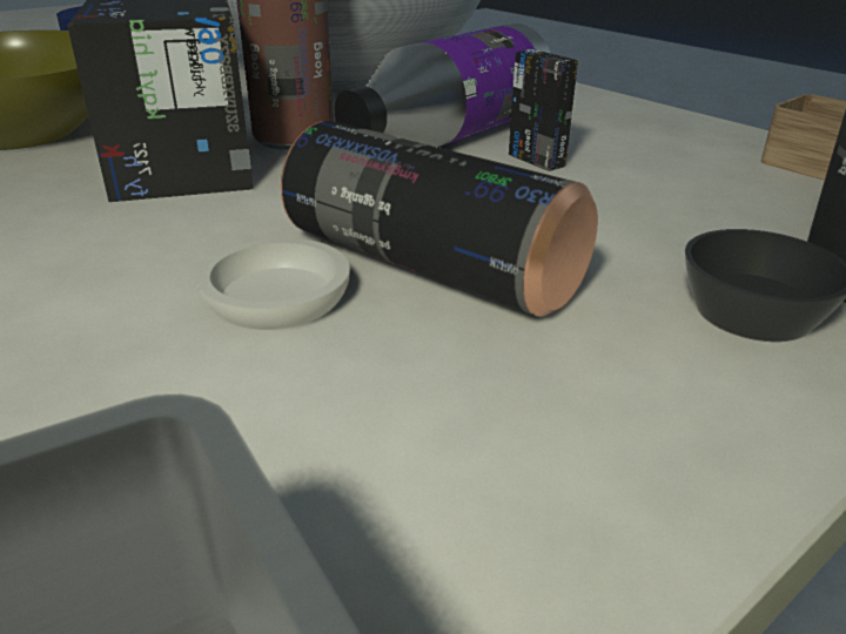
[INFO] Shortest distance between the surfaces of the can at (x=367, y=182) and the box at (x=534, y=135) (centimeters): 11cm
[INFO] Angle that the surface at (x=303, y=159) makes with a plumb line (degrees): 40°
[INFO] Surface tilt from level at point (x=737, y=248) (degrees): 71°
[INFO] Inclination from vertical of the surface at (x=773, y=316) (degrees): 20°
